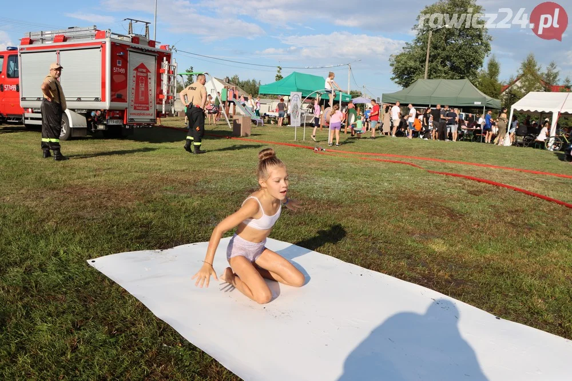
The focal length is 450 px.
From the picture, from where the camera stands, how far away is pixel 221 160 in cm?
1034

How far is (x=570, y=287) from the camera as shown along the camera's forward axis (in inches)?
149

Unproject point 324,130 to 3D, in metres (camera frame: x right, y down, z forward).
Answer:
(2.19, -3.45, 26.00)

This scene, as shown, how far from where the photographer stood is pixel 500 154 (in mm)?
16500

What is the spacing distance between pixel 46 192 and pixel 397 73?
55.9 m

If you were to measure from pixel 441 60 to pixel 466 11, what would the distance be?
812cm

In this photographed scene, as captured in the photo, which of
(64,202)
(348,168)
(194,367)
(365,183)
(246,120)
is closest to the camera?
(194,367)

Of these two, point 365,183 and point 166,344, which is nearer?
point 166,344

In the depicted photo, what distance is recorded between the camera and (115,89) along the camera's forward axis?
12.8 meters

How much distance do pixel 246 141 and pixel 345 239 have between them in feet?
37.1

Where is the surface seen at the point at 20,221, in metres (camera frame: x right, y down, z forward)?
(-2.65, 0.31, 4.53)

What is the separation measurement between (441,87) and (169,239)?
2759 centimetres

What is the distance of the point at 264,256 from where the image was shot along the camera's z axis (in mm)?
3570

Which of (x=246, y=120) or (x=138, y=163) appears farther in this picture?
(x=246, y=120)

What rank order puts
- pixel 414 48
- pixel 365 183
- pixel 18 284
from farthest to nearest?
pixel 414 48, pixel 365 183, pixel 18 284

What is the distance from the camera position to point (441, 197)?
7230 mm

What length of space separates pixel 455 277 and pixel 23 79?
1496 centimetres

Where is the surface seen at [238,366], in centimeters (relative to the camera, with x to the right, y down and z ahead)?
(-26, 95, 245)

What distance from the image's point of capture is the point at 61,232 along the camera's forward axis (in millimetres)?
4273

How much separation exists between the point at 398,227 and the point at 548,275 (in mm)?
1669

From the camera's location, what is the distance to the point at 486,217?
6027 mm

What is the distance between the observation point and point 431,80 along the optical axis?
2972 cm

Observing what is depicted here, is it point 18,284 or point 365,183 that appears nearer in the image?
point 18,284
